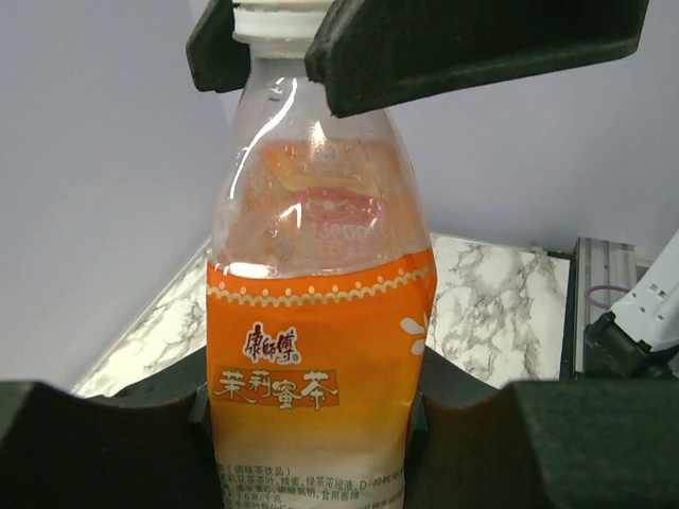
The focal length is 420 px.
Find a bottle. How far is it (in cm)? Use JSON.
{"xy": [321, 270], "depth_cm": 7.0}
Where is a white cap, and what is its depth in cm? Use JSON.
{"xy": [289, 21], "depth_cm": 7.3}
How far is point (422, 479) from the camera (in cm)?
6.5
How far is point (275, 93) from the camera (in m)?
0.078
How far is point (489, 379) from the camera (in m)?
0.616
